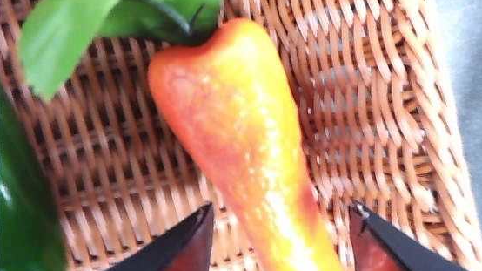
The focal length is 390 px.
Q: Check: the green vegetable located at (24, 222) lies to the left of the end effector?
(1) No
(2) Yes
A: 2
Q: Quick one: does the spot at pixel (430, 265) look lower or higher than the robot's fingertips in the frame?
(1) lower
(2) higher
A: 1
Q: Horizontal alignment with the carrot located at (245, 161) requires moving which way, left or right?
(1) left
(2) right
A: 1
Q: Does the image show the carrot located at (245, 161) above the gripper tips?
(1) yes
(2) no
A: 1
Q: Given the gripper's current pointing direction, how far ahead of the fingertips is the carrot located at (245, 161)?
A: 0.006 metres
